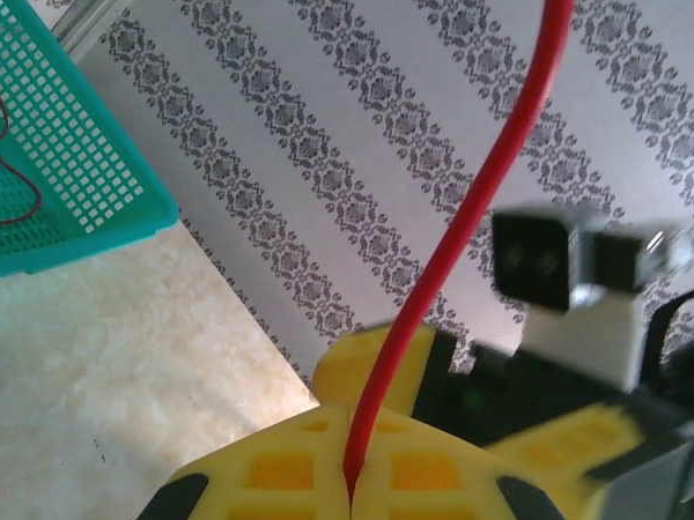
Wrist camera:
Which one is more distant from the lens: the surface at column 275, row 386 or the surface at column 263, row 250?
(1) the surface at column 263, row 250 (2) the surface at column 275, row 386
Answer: (1) the surface at column 263, row 250
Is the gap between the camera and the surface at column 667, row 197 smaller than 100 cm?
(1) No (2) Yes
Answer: (2) Yes
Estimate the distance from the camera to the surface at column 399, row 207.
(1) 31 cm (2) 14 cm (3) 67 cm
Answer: (3) 67 cm
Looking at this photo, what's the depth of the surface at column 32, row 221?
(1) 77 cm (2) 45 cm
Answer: (2) 45 cm
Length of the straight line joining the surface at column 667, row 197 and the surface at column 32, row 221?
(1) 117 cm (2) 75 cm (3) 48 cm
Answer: (2) 75 cm
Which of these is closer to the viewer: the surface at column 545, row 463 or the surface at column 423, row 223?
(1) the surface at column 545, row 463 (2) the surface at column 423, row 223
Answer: (1) the surface at column 545, row 463
